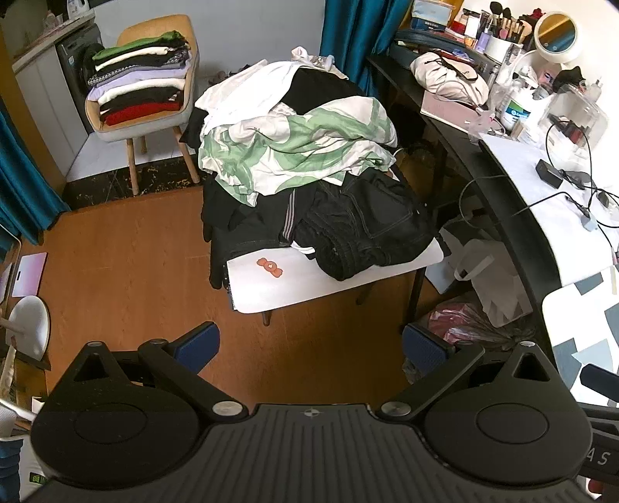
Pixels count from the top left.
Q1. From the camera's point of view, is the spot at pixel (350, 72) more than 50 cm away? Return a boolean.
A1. true

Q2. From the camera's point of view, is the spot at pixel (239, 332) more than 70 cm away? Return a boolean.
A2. true

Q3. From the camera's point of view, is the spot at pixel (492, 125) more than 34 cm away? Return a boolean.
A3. true

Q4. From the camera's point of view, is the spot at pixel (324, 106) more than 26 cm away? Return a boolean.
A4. true

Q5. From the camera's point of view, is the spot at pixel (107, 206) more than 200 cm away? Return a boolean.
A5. false

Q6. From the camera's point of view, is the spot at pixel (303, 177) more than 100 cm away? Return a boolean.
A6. false

